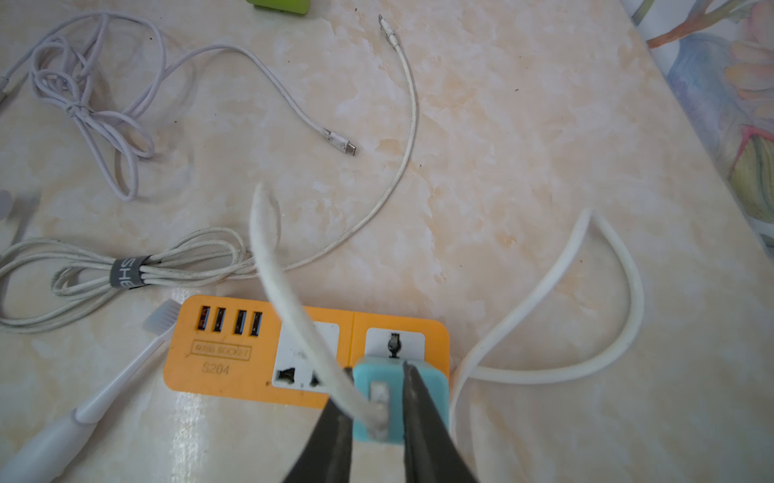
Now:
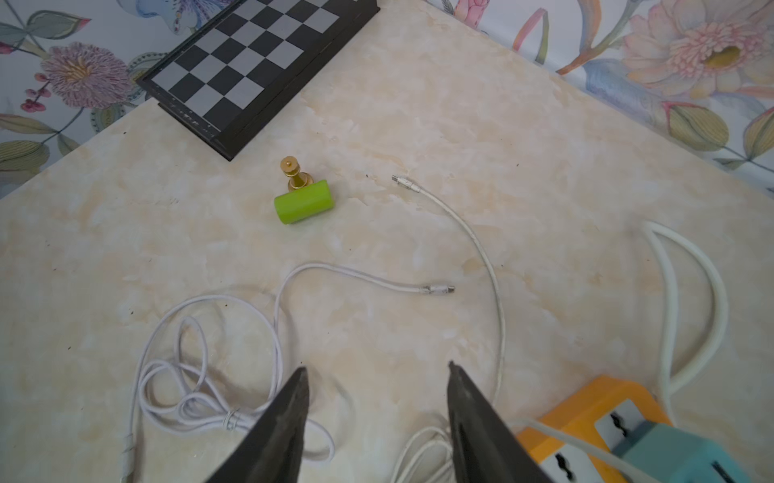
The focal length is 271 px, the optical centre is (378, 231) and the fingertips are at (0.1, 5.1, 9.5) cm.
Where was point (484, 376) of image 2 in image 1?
[322, 240]
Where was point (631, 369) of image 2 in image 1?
[471, 336]
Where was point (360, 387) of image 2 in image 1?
[207, 173]
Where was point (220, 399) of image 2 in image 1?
[85, 95]
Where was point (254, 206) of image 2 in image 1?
out of view
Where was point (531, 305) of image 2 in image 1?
[419, 216]
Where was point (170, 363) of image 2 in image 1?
[69, 46]
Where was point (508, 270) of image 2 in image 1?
[423, 173]
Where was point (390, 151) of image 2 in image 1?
[397, 3]
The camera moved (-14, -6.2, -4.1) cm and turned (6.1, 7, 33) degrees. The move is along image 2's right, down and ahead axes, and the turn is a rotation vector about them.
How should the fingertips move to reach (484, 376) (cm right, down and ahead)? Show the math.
Same point in image 1: (322, 240)
Lens distortion: small
With the camera's turn undone = (322, 240) rotated by (-6.1, -7, -33) degrees = (310, 308)
Disparity in x = 310 − 484 = -174 px
Pixels from centre = 310 − 378 = -68 px
Depth = (focal length × move right − pixels from centre × move ahead) ÷ disparity = (271 × (-14) − (-68) × (-4.1)) ÷ (-174) = (-3794 − 278.8) ÷ (-174) = -4072.8 ÷ (-174) = 23.4 cm
Right of the camera ≈ 9.2 cm
Down from the camera ≈ 11.7 cm
Offset = (right, down, depth) − fingertips = (9.2, 11.7, 23.4) − (0.1, 5.1, 9.5) = (9.1, 6.6, 13.9) cm
Between the fingers? no
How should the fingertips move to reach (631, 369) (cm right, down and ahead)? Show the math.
Same point in image 1: (471, 336)
Lens distortion: small
With the camera's turn undone = (471, 336) rotated by (-6.1, -7, -33) degrees = (489, 304)
Disparity in x = 489 − 631 = -142 px
Pixels from centre = 489 − 378 = 111 px
Depth = (focal length × move right − pixels from centre × move ahead) ÷ disparity = (271 × (-14) − 111 × (-4.1)) ÷ (-142) = (-3794 − (-455.1)) ÷ (-142) = -3338.9 ÷ (-142) = 23.5 cm
Right of the camera ≈ 22.1 cm
Down from the camera ≈ 11.2 cm
Offset = (right, down, depth) − fingertips = (22.1, 11.2, 23.5) − (0.1, 5.1, 9.5) = (22.0, 6.1, 14.0) cm
Between the fingers? no
